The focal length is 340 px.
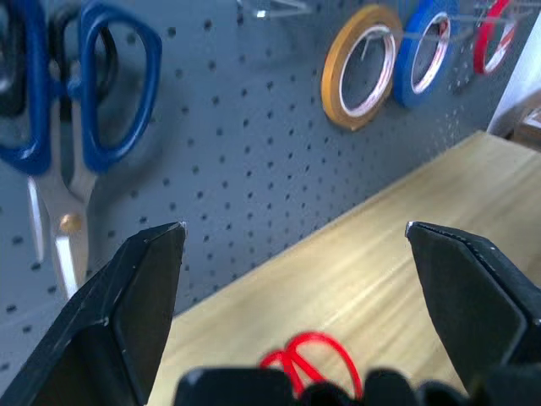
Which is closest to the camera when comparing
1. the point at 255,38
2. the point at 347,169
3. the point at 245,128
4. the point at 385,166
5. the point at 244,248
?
the point at 255,38

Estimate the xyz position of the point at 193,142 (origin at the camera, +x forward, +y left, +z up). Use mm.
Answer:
(236, 54, 44)

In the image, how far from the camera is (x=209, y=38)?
0.677ft

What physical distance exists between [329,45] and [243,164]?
121mm

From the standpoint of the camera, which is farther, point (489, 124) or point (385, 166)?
point (489, 124)

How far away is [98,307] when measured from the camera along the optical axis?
0.06m

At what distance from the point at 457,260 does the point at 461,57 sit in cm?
45.1

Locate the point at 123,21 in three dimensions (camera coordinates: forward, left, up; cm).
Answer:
(14.1, 6.2, 7.9)

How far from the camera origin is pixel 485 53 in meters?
0.45

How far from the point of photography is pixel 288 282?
1.153ft

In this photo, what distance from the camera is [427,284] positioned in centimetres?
9.6

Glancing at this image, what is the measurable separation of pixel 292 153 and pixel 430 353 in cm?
22.1

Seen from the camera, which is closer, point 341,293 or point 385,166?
point 341,293

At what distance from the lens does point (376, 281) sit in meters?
0.36

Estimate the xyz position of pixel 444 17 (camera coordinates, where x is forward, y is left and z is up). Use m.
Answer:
(0.337, -0.180, 0.193)

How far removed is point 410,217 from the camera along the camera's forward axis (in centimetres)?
43.4

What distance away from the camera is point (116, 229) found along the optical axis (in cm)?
22.9

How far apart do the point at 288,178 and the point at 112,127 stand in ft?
0.58

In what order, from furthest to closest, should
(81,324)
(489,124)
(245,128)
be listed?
(489,124), (245,128), (81,324)

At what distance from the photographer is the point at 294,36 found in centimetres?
24.6

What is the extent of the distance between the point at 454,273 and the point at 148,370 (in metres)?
0.08

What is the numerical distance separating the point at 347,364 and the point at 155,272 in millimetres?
259
